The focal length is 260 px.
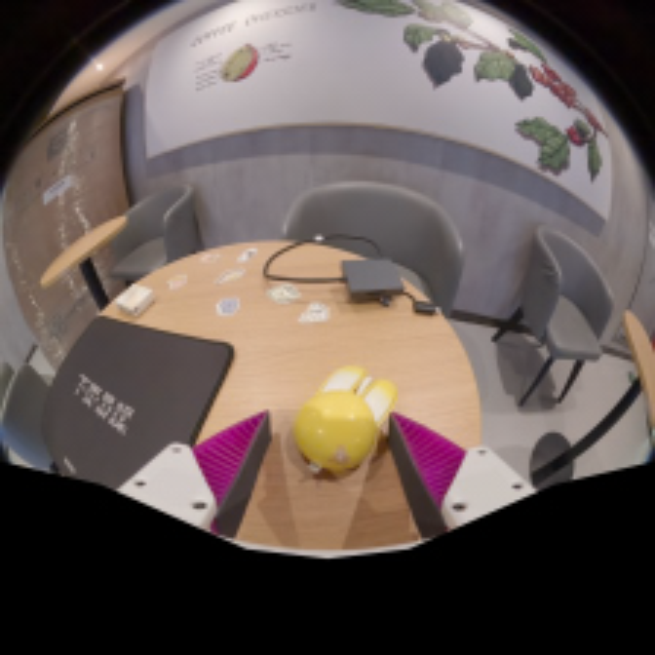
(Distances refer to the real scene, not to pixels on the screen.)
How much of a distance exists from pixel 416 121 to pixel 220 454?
124.8 cm

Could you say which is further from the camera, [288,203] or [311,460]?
[288,203]

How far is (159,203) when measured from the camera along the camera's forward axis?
4.284ft

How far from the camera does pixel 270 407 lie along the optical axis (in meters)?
0.214

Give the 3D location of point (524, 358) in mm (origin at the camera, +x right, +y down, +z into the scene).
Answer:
(1247, 200, 1250)

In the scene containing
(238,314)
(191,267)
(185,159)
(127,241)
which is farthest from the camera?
(127,241)

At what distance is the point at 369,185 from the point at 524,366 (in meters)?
1.352

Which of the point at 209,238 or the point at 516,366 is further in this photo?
the point at 209,238

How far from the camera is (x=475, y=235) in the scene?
111.0 cm

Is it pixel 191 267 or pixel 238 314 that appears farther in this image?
pixel 191 267

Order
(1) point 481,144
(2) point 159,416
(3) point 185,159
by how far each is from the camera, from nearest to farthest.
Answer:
1. (2) point 159,416
2. (1) point 481,144
3. (3) point 185,159

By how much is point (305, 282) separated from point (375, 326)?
0.108 meters

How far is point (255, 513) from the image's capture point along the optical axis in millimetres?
144

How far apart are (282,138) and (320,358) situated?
1.237 metres

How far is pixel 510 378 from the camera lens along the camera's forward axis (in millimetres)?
1157

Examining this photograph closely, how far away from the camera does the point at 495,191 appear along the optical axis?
2.980 feet

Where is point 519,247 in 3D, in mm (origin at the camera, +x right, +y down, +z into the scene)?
(1043, -434, 1050)

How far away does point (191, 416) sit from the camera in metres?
0.195

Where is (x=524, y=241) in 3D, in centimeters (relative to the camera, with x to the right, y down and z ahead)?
(107.0, -46.3, 101.4)

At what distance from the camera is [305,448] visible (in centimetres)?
15.7

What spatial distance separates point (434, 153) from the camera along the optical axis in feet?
2.927

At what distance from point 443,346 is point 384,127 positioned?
1077mm

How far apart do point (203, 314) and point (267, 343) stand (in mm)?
108
